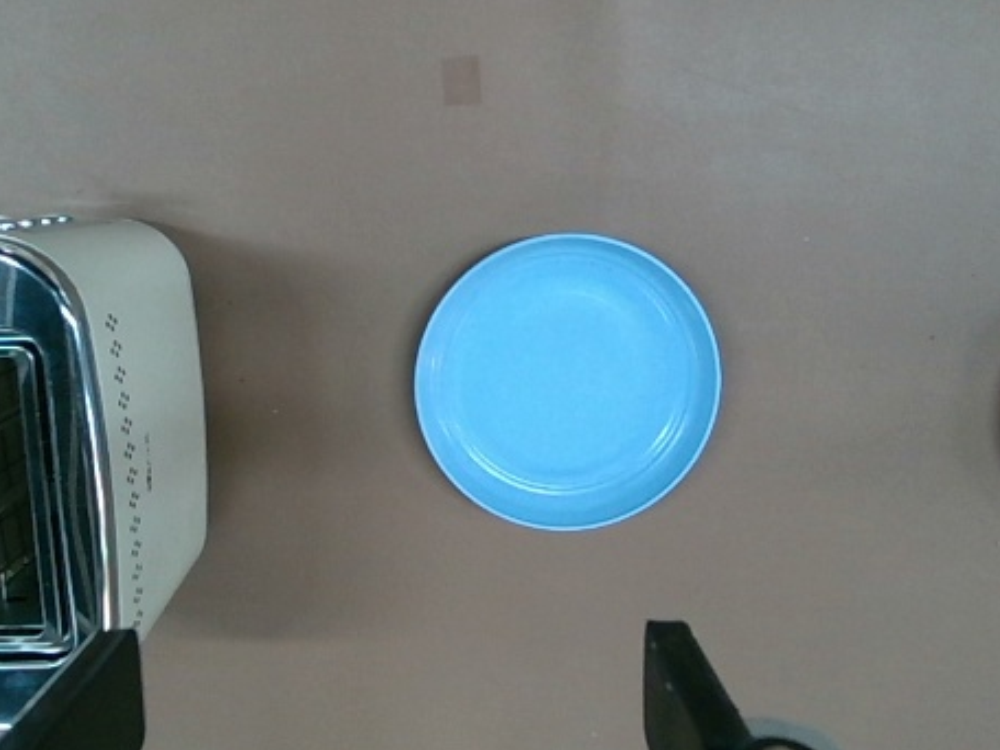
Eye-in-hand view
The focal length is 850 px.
Suppose a toy car drives from the toaster straight to the photo's right side. Does it have to cross the middle of the photo?
Yes

Would turning the camera to the left make the toaster drift toward the edge of the frame?
No

